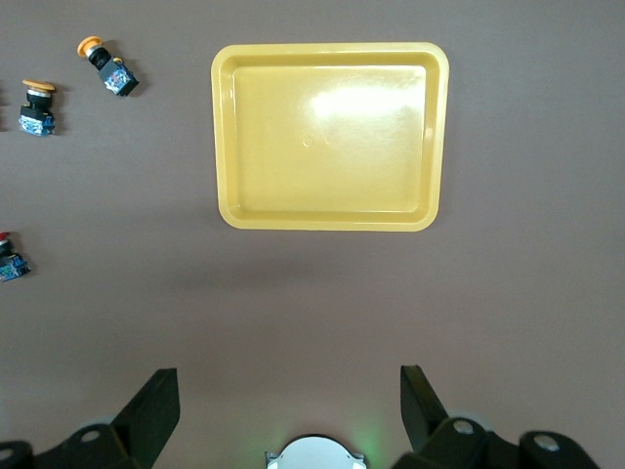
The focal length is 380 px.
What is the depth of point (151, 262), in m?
0.643
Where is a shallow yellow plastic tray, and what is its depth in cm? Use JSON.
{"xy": [328, 129], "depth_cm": 56.9}
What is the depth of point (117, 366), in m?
0.698
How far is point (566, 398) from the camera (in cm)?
64.6
